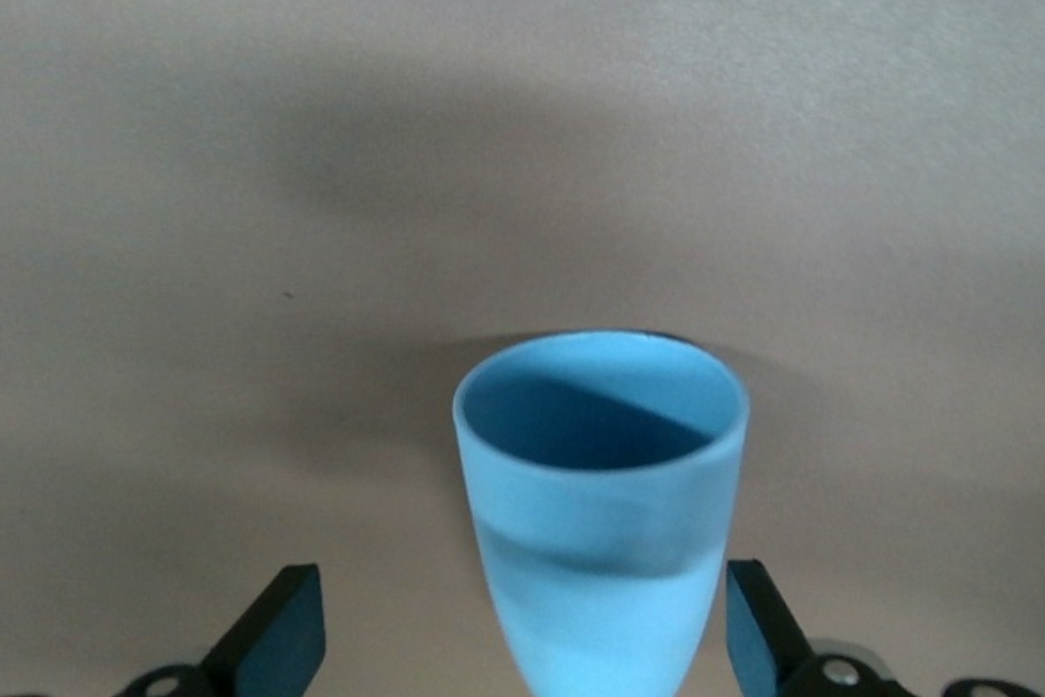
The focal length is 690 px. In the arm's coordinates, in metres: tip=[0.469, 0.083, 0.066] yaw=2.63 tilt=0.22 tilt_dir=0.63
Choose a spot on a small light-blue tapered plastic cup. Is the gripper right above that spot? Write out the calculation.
Small light-blue tapered plastic cup: pixel (599, 440)
Spot straight below the gripper: (534, 536)
Gap right in the image ≈ 0.014 m
Gap up in the image ≈ 0.002 m
Image right, in the arm's axes = (cos(yaw), sin(yaw)) = (cos(2.63), sin(2.63)) = (-0.872, 0.490)
Image up, in the arm's axes = (-sin(yaw), cos(yaw)) = (-0.490, -0.872)
Move = gap right · image right + gap up · image up = 0.014 · (-0.872, 0.490) + 0.002 · (-0.490, -0.872) = (-0.013, 0.005) m
New position = tip + move = (0.469, 0.083) + (-0.013, 0.005) = (0.456, 0.088) m
Length of the move = √((-0.013)² + 0.005²) = 0.014 m
Lined up (within 0.02 m)? 0.014 < 0.02, so yes
